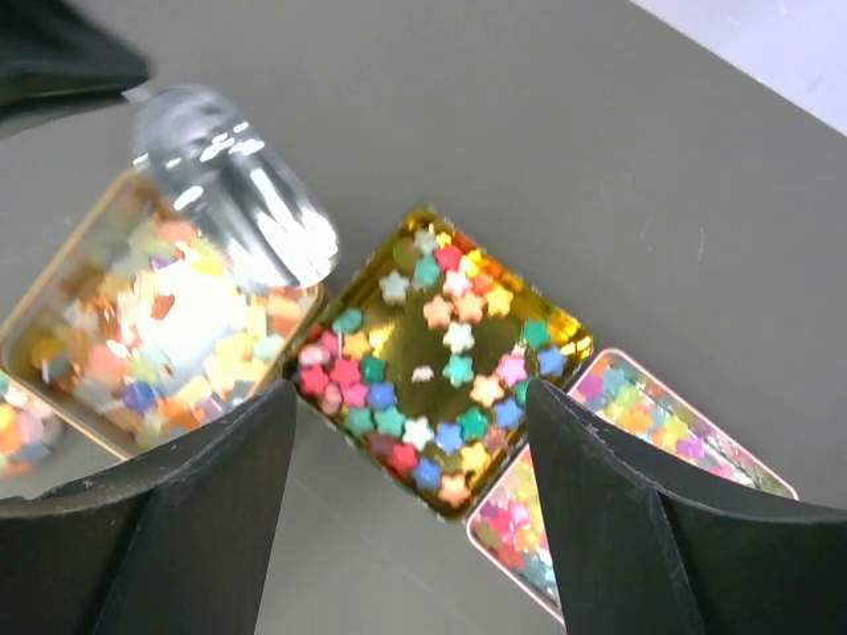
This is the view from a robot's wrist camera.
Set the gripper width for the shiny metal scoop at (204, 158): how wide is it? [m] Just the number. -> 0.052
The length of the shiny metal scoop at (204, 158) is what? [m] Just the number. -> 0.115
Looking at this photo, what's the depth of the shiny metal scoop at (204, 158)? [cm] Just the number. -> 24.7
